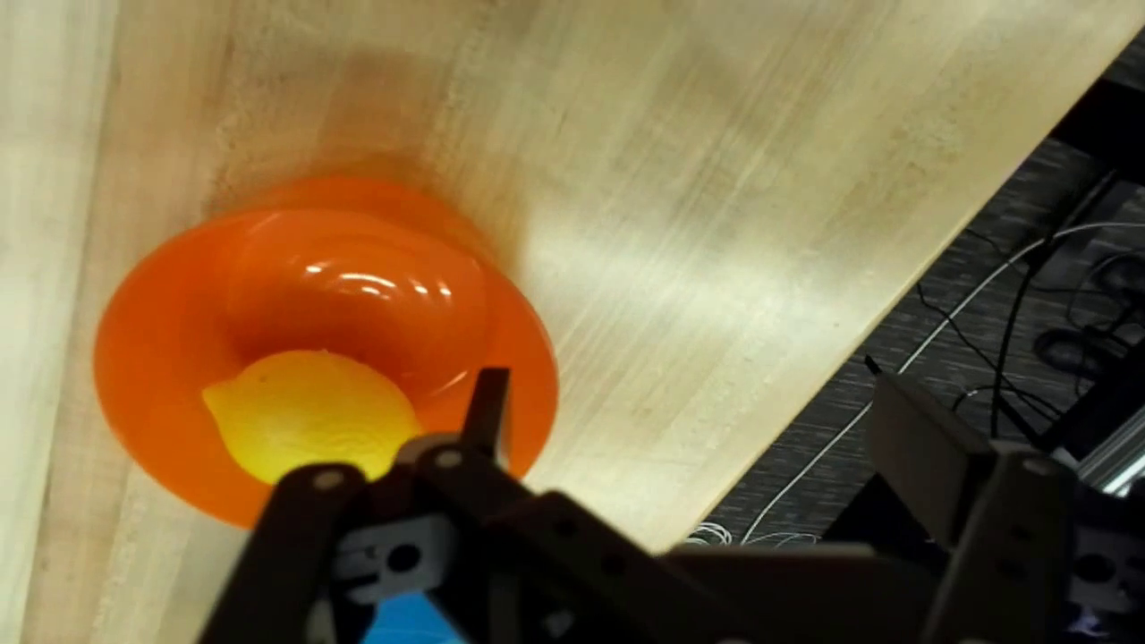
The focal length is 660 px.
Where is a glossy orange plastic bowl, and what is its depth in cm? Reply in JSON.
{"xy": [347, 269], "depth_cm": 20.7}
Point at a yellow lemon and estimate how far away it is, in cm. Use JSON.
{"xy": [308, 410], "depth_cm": 18.9}
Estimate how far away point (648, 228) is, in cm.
21.9
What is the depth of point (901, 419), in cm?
14.6
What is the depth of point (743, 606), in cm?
8.1
